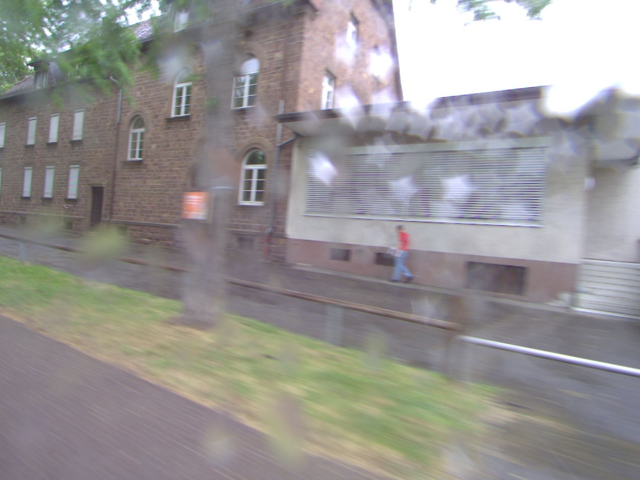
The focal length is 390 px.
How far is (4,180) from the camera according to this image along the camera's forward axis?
26.3 meters

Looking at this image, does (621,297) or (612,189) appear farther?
(612,189)

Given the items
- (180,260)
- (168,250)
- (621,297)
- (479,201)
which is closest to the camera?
(621,297)

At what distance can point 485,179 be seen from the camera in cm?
1173

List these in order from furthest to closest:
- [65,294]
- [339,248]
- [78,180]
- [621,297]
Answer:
[78,180], [339,248], [621,297], [65,294]

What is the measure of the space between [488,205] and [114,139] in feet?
60.5

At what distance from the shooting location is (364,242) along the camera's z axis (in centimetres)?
1338

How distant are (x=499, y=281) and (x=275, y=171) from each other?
28.2 feet

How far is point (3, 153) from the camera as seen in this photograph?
2656 cm

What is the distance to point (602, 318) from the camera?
9.37 meters

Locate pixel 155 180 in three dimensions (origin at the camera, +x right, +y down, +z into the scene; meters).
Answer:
(-7.91, -2.78, 18.66)

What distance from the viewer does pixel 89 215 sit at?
21.2m

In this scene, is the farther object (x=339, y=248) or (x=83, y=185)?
(x=83, y=185)

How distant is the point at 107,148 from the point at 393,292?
707 inches

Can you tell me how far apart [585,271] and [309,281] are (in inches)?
299

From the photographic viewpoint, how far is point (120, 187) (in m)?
20.0

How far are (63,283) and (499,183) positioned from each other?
36.1 feet

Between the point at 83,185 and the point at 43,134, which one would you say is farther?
the point at 43,134

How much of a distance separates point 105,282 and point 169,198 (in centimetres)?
1159

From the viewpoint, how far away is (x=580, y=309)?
9.56 meters

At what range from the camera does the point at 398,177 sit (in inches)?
510

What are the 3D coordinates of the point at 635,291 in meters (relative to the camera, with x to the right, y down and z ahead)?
(7.77, 1.23, 10.18)

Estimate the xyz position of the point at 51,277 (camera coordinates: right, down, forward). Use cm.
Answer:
(-506, 68, 715)
